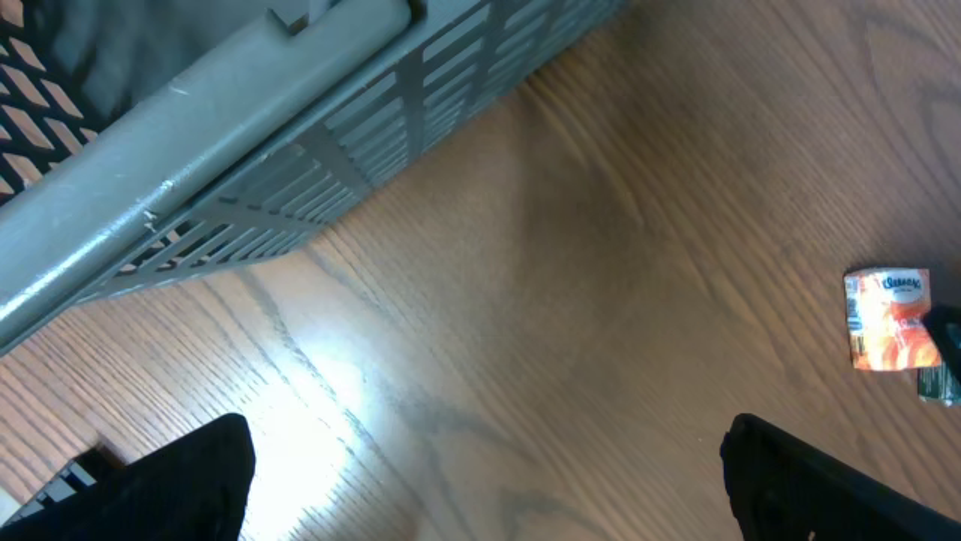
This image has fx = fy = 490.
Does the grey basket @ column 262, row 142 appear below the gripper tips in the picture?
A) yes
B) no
B
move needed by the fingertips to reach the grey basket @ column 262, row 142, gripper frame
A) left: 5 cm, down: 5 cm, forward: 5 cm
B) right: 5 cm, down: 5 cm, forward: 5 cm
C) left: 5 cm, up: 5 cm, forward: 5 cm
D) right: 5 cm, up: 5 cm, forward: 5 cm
C
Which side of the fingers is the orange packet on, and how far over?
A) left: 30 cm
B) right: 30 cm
B
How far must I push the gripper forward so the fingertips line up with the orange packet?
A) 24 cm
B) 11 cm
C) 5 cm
A
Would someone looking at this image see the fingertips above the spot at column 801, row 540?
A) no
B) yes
B
